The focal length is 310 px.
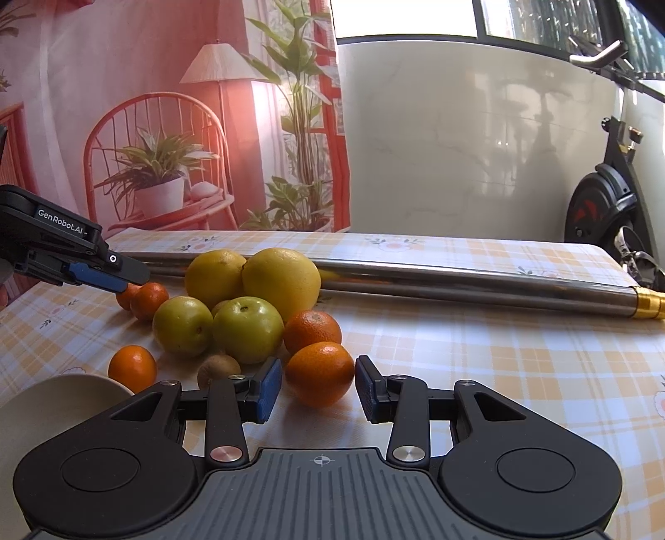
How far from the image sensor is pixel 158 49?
1.763ft

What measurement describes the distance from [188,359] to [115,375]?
6.1 centimetres

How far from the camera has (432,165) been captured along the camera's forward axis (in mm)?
1153

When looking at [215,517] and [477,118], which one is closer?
[215,517]

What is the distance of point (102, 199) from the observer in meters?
0.612

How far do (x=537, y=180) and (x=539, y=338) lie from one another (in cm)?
124.4

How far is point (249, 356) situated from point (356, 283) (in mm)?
114

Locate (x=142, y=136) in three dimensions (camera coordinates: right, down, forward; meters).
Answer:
(-0.446, -0.390, 0.622)

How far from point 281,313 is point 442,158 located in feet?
3.908

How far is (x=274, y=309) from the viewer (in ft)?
0.674

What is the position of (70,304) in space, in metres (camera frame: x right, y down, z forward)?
(-0.331, 0.018, 0.315)

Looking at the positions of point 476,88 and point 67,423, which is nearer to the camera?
point 67,423

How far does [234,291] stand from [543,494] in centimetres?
23.8

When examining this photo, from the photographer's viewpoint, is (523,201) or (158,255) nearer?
(158,255)

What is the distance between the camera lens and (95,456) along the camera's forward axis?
0.047 m

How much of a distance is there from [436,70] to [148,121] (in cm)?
106.2

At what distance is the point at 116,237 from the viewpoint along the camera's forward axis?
54.8 centimetres

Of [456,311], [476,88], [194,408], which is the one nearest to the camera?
[194,408]

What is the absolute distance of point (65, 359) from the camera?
221 mm

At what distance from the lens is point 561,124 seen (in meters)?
0.859

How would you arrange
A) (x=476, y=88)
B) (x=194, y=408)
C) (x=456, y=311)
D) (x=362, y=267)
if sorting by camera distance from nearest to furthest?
(x=194, y=408) → (x=456, y=311) → (x=362, y=267) → (x=476, y=88)

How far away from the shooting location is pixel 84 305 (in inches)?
12.12

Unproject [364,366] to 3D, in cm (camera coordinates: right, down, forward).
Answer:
(1.8, 3.0, 11.9)
